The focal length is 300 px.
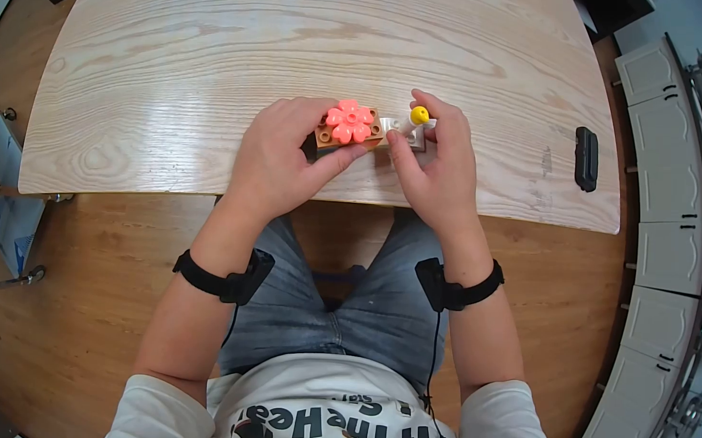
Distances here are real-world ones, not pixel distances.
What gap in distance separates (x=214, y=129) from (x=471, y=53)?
14.12 inches

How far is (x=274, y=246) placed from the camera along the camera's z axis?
1.634 feet

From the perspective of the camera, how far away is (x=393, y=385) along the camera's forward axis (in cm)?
34.6

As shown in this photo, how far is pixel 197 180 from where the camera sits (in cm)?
29.7

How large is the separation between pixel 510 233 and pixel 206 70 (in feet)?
4.188

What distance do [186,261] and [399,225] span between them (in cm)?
42.7

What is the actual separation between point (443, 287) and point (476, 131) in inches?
8.02

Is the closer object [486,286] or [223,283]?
[223,283]

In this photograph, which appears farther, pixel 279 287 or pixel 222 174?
pixel 279 287

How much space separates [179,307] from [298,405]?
0.522 ft

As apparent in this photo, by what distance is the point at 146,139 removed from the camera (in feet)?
0.936

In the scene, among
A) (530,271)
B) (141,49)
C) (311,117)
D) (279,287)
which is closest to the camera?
(311,117)

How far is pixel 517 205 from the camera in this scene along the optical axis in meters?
0.354

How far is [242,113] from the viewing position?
0.306 metres

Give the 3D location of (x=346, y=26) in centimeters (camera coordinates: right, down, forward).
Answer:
(0.0, -25.2, 32.5)

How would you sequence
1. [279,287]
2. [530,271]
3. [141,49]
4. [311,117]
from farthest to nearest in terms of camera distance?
1. [530,271]
2. [279,287]
3. [141,49]
4. [311,117]

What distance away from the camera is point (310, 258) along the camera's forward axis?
1.109 metres

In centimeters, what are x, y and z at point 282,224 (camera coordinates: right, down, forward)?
(-12.4, 1.0, 52.9)

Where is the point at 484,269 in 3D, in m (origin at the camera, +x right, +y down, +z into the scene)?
(0.146, 0.053, 0.296)

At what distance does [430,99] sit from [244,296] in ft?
0.979

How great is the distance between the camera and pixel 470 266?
0.292 meters

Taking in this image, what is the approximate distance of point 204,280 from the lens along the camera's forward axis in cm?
25.6

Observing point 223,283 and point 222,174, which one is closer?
point 223,283
